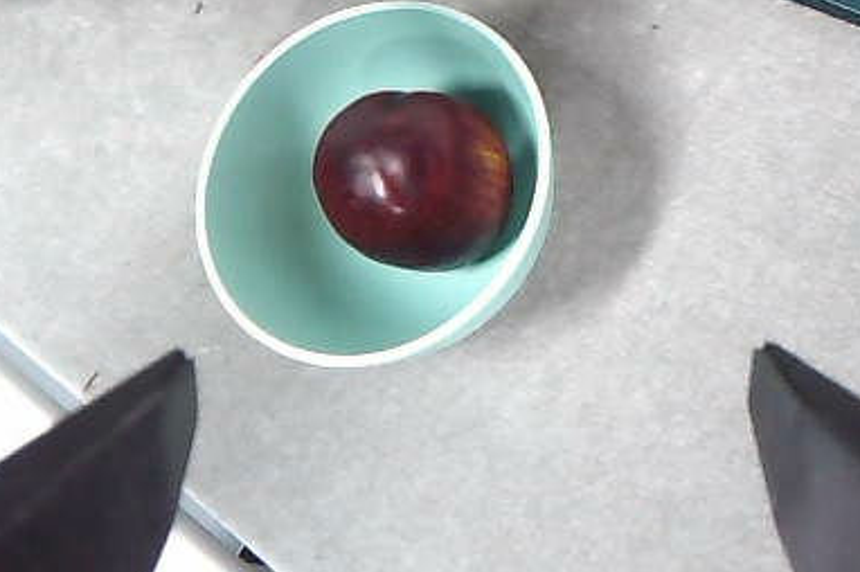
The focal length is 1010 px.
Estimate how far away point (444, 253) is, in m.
0.317
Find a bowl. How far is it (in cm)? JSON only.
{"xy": [275, 255], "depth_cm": 33.4}
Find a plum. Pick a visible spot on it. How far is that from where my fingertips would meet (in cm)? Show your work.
Where the fingertips would meet: at (480, 380), depth ≈ 12.3 cm
Plum: at (410, 179), depth ≈ 30.6 cm
Ahead = object depth - fingertip depth = 30.6 - 12.3 = 18.3 cm
Right of the fingertips ≈ -2.0 cm
Down from the fingertips ≈ -1.7 cm
Distance = √(ahead² + right² + down²) = √(18.3² + (-2.0)² + (-1.7)²) = 18.5 cm
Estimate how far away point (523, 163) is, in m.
0.344
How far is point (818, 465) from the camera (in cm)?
10.1
